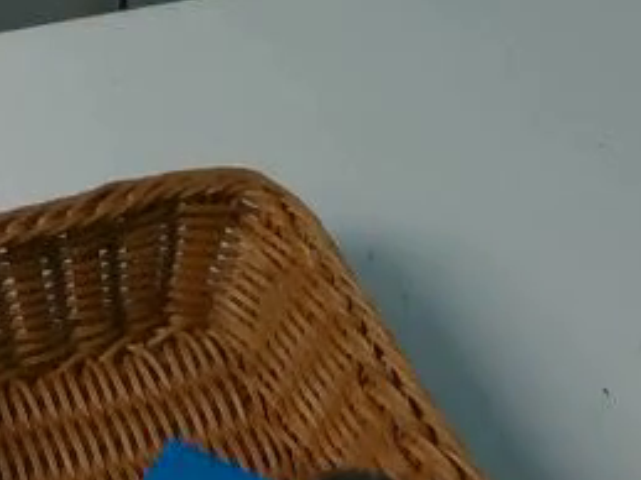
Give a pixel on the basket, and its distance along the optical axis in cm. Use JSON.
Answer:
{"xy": [38, 223], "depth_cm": 53.7}

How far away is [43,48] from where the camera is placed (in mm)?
696

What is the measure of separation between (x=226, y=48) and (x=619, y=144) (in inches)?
7.39

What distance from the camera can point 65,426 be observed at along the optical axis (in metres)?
0.553

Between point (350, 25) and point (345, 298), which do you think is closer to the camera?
point (345, 298)

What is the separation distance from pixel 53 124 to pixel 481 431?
0.228m

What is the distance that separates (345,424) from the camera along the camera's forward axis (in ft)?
1.760

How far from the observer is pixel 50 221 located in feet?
1.766

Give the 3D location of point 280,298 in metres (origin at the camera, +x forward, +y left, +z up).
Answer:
(0.564, 0.015, -0.022)

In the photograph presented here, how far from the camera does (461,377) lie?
1.996 ft

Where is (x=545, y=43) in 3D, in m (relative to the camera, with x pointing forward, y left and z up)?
(0.755, -0.110, 0.097)

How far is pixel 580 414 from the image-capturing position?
606 millimetres

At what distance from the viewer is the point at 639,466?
59.5 centimetres

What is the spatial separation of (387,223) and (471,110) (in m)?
0.090

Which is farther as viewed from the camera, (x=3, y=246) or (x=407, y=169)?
(x=407, y=169)

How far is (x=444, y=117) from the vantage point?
0.708 metres

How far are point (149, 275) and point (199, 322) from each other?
0.031 meters
